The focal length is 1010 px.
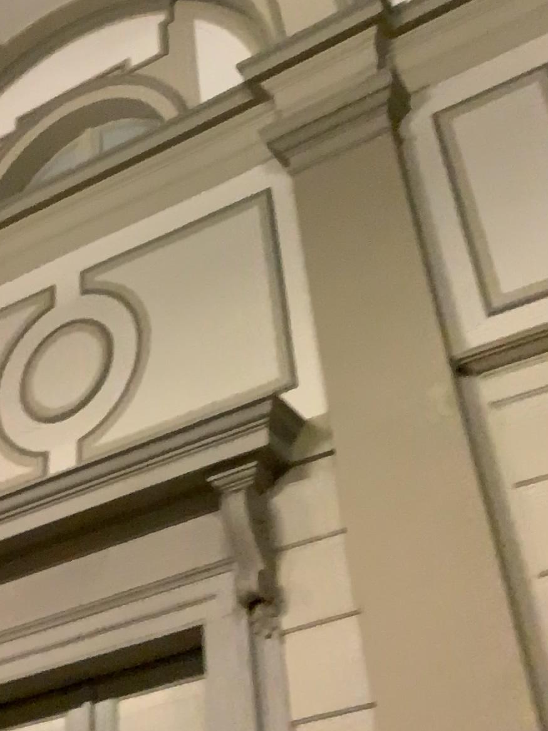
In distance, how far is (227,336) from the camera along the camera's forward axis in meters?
4.97

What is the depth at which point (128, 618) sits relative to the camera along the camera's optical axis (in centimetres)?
449

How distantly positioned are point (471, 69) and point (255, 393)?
77.8 inches

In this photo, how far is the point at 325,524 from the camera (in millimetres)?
4190

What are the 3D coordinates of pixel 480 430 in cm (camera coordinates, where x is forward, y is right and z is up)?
(399, 80, -25)

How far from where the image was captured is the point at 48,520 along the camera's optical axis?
15.3 feet

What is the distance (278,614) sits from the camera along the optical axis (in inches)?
161

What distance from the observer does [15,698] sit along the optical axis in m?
4.85

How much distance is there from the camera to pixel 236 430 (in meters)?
4.32

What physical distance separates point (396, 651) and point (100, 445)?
194 cm

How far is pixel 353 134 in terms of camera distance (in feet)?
16.1

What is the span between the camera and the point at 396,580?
381 centimetres

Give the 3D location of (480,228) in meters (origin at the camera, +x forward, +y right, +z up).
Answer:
(4.45, 0.92, 0.61)

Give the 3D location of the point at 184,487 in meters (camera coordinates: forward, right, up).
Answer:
(4.59, -0.40, -0.55)
